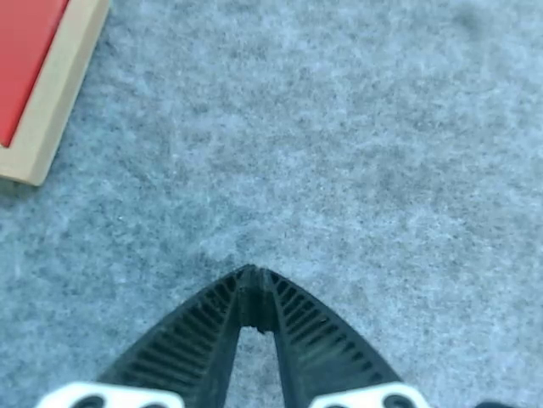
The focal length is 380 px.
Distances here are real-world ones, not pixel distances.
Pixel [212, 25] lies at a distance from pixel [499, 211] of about 0.129 metres.
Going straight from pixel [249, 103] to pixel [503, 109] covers 0.097 metres.
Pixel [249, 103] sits 0.145 metres from the camera.
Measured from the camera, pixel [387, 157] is 0.143 metres away.
